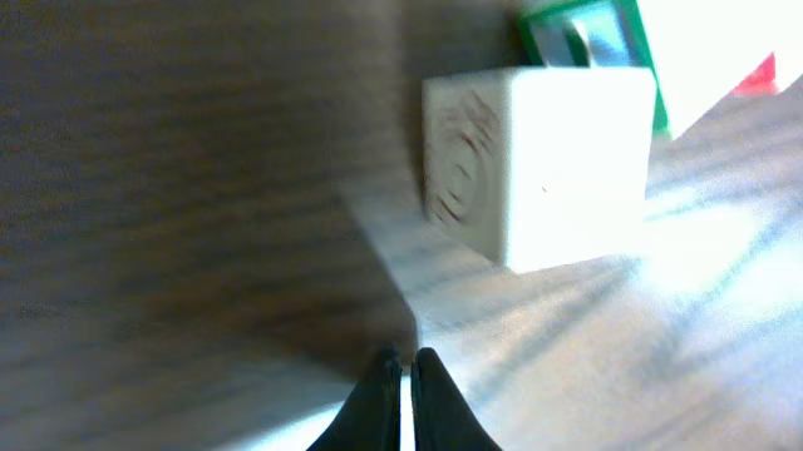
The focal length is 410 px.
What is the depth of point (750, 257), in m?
0.150
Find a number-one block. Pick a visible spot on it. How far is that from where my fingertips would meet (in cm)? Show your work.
Where the fingertips would meet: at (399, 370), depth ≈ 9.5 cm
Number-one block: at (540, 132), depth ≈ 5.8 cm
Ahead = object depth − fingertip depth = 5.8 − 9.5 = -3.7 cm
Right of the fingertips ≈ 2.0 cm
Down from the fingertips ≈ -4.7 cm
Distance = √(ahead² + right² + down²) = √((-3.7)² + 2.0² + (-4.7)²) = 6.3 cm
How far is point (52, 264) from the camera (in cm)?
6.5
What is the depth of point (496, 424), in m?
0.117
